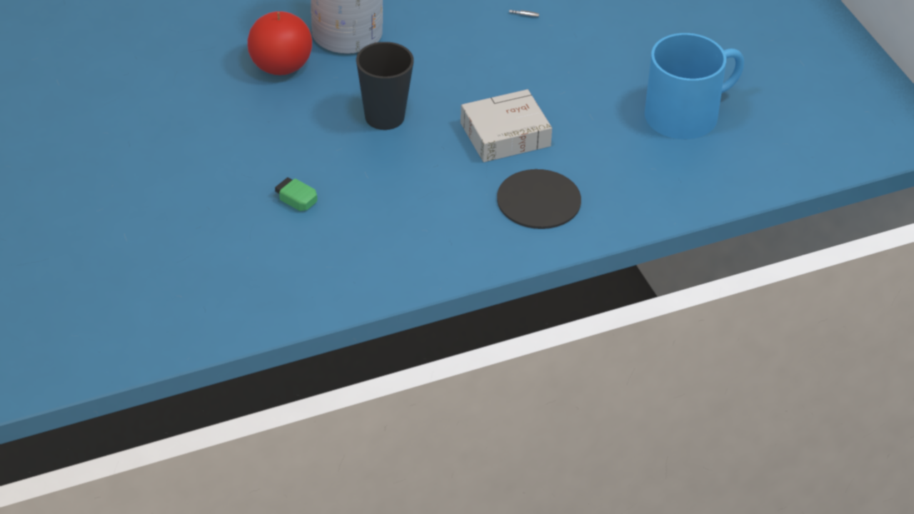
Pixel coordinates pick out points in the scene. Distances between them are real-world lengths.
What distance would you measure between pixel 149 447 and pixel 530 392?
32.8 cm

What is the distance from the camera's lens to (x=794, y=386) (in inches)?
76.08

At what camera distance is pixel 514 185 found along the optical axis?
7.712ft

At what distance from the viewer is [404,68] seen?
94.57 inches

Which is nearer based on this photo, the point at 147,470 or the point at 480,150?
the point at 147,470

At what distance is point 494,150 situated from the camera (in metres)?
2.38

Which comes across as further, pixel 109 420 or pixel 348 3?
pixel 109 420

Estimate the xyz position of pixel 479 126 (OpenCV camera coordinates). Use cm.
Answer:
(2.5, -14.7, 238.2)

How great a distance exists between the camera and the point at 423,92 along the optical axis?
2.47 meters

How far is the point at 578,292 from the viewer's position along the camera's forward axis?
11.228ft

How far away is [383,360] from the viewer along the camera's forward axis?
3.30m

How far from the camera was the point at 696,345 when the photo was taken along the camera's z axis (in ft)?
6.01

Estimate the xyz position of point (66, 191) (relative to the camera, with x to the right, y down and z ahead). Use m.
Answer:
(-0.431, -0.072, 2.329)

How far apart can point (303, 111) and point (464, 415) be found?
75.6 centimetres

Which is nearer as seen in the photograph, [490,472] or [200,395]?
[490,472]

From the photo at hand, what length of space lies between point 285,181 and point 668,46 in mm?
468

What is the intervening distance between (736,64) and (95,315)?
792 mm

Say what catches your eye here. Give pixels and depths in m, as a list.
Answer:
- coaster (538, 198): 2.336 m
- mug (687, 84): 2.363 m
